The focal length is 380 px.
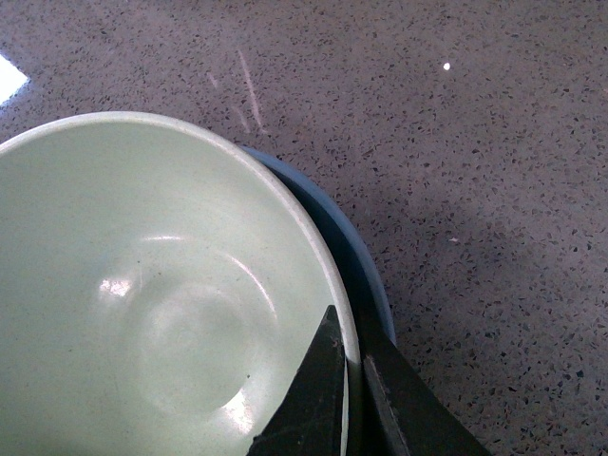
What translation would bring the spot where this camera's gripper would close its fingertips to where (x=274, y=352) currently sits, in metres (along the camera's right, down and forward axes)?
(-0.019, 0.020, 0.034)

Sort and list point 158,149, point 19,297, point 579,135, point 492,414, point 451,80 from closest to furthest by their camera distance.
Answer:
point 158,149 → point 19,297 → point 492,414 → point 579,135 → point 451,80

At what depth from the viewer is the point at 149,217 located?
13.7cm

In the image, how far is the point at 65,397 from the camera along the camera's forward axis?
0.136m

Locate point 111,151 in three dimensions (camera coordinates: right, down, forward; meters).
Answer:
(-0.057, -0.024, 0.111)

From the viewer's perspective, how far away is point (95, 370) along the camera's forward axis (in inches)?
5.54

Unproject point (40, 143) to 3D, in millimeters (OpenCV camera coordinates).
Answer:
(-73, -25, 104)

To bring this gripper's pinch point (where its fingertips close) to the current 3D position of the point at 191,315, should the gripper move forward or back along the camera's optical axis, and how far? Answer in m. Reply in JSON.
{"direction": "forward", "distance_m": 0.042}

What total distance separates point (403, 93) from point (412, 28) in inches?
1.90

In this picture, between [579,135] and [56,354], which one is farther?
[579,135]

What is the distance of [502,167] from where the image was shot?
0.189 meters

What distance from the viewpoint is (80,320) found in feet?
0.465

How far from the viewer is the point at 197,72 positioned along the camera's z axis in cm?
23.8

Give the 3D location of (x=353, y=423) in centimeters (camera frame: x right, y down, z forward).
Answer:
(1.0, 4.0, 7.9)

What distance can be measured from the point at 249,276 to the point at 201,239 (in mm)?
22

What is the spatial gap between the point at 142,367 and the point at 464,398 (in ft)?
0.429

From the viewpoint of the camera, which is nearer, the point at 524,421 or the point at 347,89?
the point at 524,421

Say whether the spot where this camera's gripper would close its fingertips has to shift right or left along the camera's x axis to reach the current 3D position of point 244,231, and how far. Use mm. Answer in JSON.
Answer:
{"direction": "left", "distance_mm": 28}

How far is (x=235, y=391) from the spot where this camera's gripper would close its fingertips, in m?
0.060

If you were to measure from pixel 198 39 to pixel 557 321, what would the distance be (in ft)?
0.850

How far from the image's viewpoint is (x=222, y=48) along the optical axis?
9.51 inches

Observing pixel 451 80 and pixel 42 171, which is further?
pixel 451 80

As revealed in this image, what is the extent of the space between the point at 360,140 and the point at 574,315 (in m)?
0.129

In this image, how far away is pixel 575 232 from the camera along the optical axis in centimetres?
17.3

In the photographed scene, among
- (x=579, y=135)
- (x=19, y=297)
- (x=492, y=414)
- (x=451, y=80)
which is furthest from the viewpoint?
(x=451, y=80)

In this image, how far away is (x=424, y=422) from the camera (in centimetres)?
6.3

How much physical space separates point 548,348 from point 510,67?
148 millimetres
